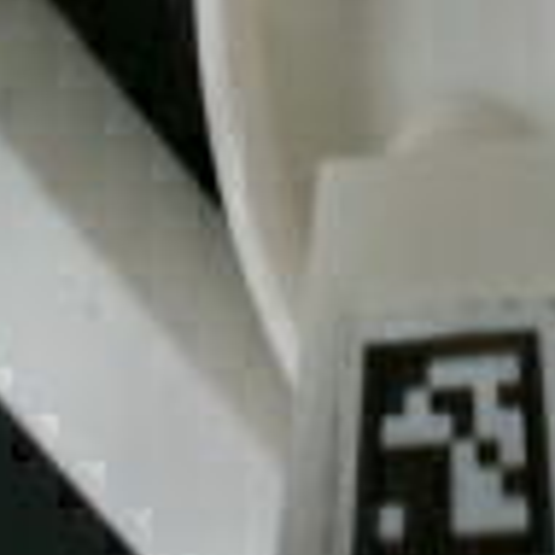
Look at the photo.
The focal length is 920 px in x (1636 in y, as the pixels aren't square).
Input: Is the surface at (x=195, y=154) nearer the camera than the surface at (x=131, y=382), or is it the reverse?
Output: the surface at (x=131, y=382)
Input: What's the depth to the surface at (x=254, y=341)?
Output: approx. 6.1 inches
Input: Say how far the surface at (x=195, y=154) is from the surface at (x=172, y=2).
Output: approx. 0.6 inches
Input: Estimate the true distance between the surface at (x=254, y=341) and the surface at (x=446, y=119).
Output: approx. 1.5 inches
Input: The surface at (x=131, y=382) and the surface at (x=172, y=534): distance?
Output: approx. 0.6 inches
